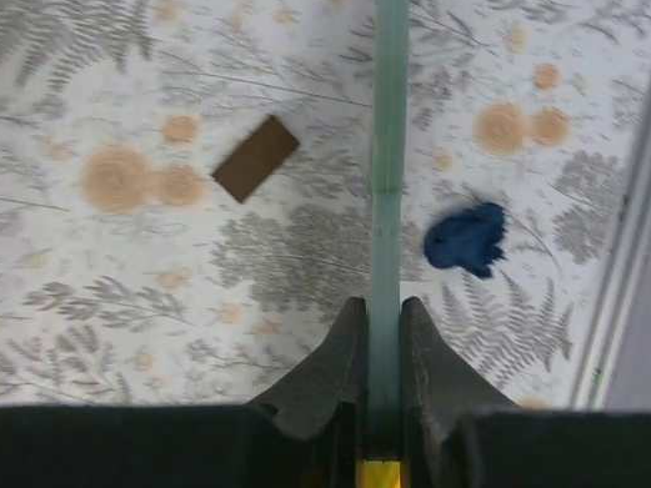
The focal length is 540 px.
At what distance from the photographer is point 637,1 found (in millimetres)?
396

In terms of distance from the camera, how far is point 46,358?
40.0 cm

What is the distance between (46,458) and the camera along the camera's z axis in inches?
1.36

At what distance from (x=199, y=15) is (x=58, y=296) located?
217mm

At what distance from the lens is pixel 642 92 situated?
0.405 m

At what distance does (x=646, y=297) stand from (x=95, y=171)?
447 millimetres

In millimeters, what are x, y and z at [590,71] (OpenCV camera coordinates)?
(207, -135, 400)

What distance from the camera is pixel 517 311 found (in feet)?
1.373

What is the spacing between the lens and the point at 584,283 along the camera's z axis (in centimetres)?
42.0

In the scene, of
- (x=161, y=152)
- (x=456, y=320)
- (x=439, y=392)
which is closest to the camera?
(x=439, y=392)

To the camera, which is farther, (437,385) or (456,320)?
(456,320)

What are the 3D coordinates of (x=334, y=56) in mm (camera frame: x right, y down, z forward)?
(7, -135, 388)

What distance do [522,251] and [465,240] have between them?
0.193ft

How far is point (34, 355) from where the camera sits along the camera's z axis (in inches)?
15.74

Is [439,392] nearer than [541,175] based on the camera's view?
Yes

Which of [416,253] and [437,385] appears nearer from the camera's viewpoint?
[437,385]

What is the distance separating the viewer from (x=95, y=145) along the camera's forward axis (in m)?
0.386

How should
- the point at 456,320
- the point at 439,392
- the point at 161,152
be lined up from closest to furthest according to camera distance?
the point at 439,392 < the point at 161,152 < the point at 456,320

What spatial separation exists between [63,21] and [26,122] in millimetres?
71

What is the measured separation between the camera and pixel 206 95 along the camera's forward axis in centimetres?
38.6

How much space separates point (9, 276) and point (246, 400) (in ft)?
0.603

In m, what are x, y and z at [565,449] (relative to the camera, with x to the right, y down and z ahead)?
(0.014, 0.012, 0.031)

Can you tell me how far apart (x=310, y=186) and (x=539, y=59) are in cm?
20.0
